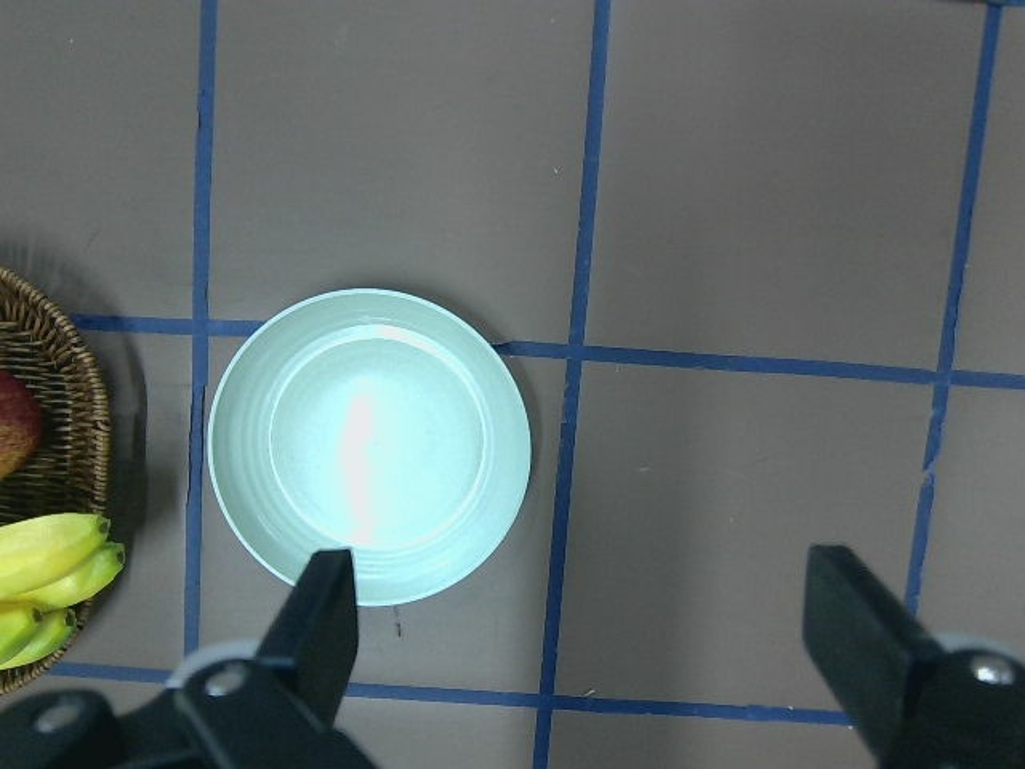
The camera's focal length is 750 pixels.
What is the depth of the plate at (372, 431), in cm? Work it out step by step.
True span ~ 19.9 cm
Edges: (215, 400), (524, 490)
Span in the image = sqrt((524 - 215)**2 + (490 - 400)**2) = 322 px
Depth = focal length * true span / span in the image = 750 * 19.9 / 322 = 46.4 cm
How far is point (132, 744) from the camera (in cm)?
9.6
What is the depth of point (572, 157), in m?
0.469
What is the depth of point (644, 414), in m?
0.488
